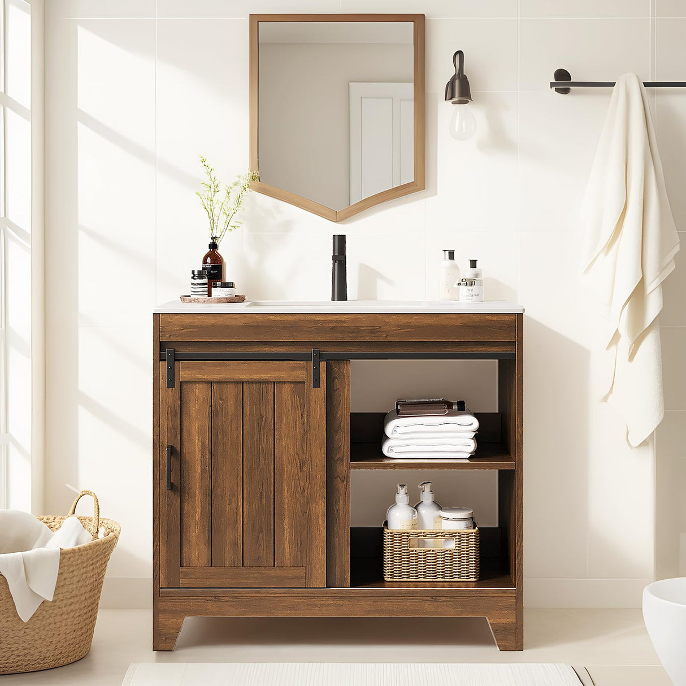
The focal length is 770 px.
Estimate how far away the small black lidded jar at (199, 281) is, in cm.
229.1
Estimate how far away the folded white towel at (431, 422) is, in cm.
218.6
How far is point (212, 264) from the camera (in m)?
2.408
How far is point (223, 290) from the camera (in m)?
2.279
